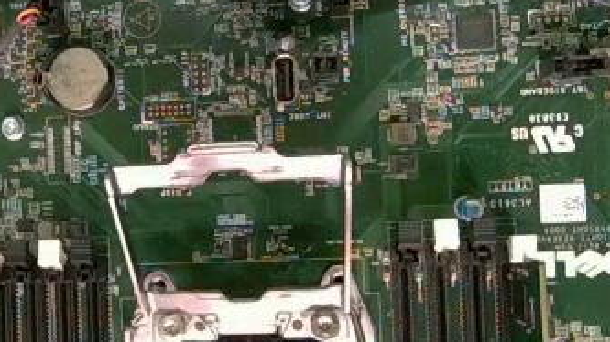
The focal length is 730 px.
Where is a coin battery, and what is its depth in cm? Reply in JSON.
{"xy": [76, 79], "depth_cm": 22.9}
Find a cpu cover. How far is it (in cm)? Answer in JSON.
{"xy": [231, 238], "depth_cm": 22.6}
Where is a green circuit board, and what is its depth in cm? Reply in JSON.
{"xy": [479, 112], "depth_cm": 21.8}
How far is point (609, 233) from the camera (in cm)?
21.2
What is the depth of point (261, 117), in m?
0.227
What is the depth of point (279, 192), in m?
0.225
